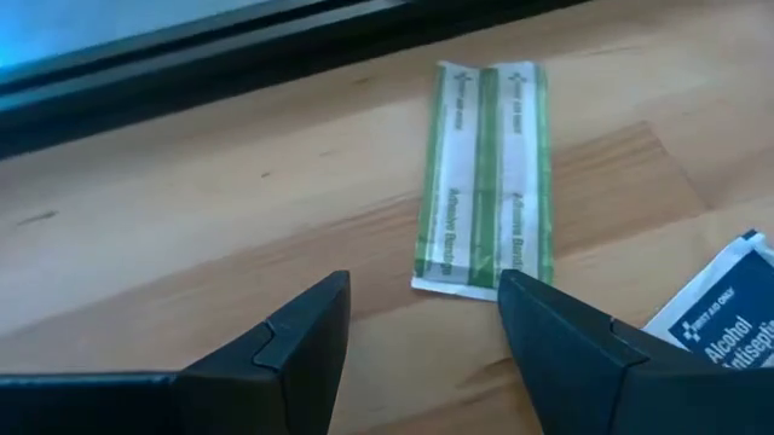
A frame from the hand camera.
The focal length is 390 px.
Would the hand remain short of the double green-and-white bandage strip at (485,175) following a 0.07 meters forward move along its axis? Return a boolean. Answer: False
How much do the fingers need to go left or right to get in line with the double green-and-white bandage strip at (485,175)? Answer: 0.8 inches to the right
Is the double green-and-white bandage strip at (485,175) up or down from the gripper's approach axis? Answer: Up
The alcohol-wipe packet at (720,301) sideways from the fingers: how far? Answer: 3.2 inches to the right
